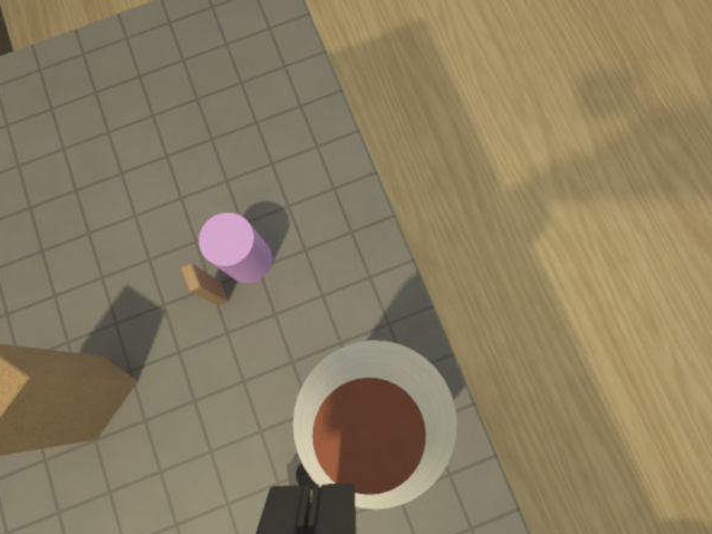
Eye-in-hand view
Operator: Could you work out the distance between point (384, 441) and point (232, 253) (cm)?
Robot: approximately 18.4 centimetres
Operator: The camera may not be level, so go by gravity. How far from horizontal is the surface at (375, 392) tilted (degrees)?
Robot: approximately 0 degrees
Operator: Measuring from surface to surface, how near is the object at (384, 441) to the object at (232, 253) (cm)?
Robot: approximately 8.1 centimetres
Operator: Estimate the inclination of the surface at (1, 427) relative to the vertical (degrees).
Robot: approximately 0 degrees
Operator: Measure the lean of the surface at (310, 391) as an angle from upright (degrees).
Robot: approximately 25 degrees
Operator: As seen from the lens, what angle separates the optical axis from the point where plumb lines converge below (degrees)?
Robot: approximately 14 degrees
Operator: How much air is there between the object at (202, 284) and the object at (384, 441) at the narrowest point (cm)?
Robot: approximately 8.7 centimetres
